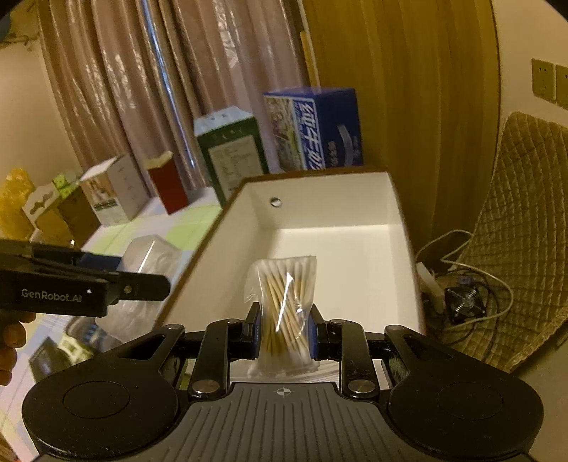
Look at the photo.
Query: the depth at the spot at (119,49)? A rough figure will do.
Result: around 1037 mm
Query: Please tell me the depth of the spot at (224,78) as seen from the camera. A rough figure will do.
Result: around 1196 mm
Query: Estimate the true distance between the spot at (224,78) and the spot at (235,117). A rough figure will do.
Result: around 958 mm
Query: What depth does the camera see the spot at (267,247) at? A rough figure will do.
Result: around 466 mm
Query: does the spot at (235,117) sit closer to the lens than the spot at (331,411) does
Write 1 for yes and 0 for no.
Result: 0
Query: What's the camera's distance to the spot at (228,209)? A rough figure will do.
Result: around 392 mm
